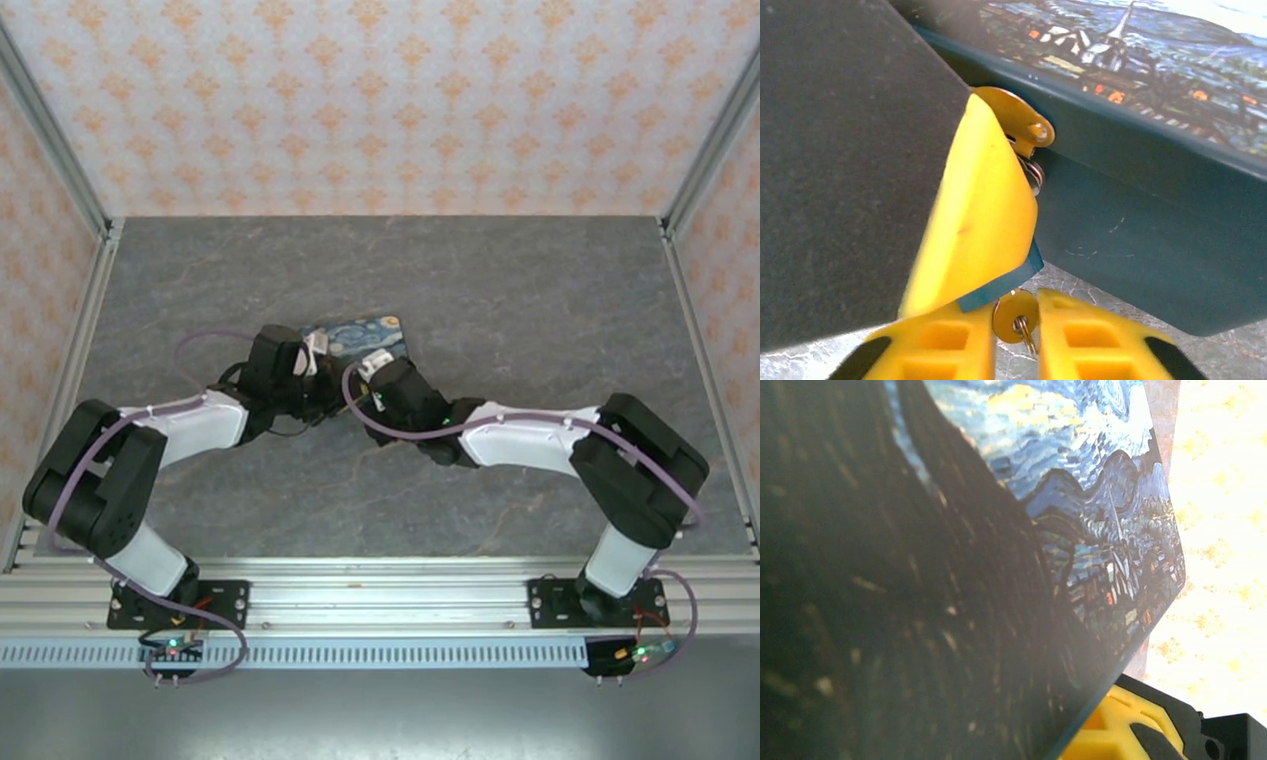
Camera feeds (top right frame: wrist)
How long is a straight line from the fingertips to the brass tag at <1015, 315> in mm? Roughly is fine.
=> 14
